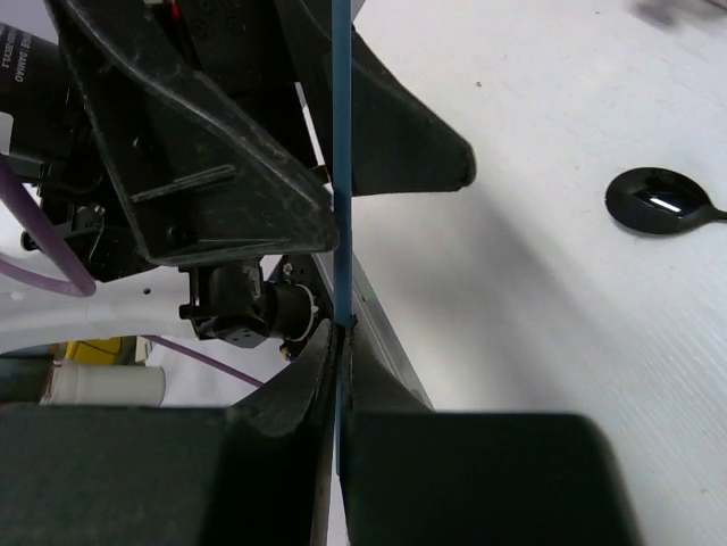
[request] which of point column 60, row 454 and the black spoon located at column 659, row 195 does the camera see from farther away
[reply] Looks like the black spoon located at column 659, row 195.
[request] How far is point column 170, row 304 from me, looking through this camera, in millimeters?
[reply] 403 mm, roughly.
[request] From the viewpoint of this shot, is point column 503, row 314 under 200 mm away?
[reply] no
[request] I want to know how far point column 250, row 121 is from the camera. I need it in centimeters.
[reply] The depth is 11.4 cm.
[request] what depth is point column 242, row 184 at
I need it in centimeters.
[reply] Close to 11.4 cm.
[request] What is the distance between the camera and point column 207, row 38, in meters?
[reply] Depth: 0.161 m.
